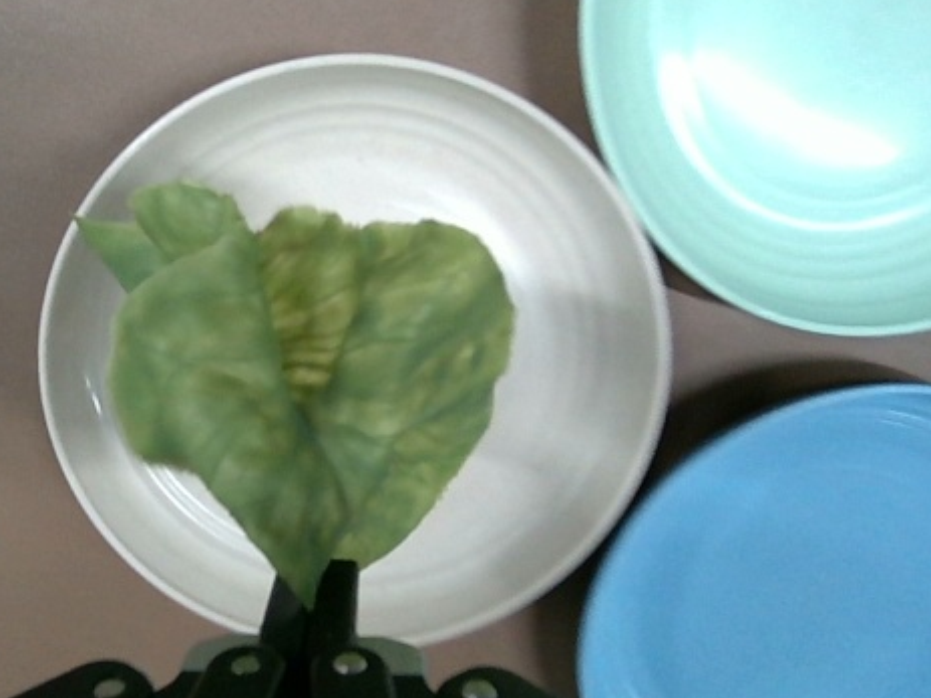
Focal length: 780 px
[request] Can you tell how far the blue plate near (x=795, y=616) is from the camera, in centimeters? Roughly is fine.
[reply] 30 cm
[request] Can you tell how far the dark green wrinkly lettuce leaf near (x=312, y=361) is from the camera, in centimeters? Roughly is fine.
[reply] 15 cm
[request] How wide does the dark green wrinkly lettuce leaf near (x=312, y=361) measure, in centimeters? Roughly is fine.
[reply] 6 cm
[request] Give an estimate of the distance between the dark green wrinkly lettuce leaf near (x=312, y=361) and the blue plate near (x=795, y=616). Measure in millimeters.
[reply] 252 mm
